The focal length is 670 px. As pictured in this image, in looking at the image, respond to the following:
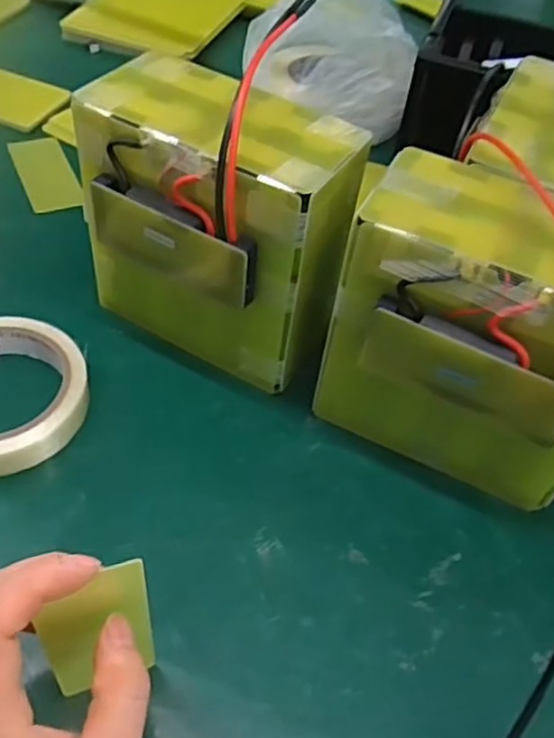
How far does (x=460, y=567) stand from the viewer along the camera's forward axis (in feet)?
1.13

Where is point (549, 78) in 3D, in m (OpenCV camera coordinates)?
(0.159, -0.169, 0.393)

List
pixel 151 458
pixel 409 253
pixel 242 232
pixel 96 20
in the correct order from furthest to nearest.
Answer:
pixel 96 20
pixel 151 458
pixel 242 232
pixel 409 253

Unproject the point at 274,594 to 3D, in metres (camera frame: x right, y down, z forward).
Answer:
(-0.001, 0.110, 0.326)

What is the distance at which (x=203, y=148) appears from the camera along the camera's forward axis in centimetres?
32.0

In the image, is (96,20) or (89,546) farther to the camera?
(96,20)

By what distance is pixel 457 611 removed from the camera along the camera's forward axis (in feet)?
1.07

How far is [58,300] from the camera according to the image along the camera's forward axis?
0.44 m

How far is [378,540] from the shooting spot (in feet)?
1.15

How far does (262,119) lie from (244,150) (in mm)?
33

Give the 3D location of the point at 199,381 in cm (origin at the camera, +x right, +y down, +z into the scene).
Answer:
(-4.7, 0.8, 41.1)

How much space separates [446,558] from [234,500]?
4.54 inches

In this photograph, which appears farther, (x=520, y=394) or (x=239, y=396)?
(x=239, y=396)

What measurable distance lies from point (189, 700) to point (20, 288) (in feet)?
0.94

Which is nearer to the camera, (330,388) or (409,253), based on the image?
(409,253)

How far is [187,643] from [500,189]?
253 mm

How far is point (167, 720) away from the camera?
0.27 m

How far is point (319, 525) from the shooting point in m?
0.35

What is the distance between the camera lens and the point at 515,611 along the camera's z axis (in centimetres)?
33.3

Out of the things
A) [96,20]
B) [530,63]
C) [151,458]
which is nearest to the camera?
[151,458]

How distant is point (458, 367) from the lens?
30.5 cm

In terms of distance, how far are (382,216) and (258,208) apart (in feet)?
0.20

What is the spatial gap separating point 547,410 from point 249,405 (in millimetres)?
171
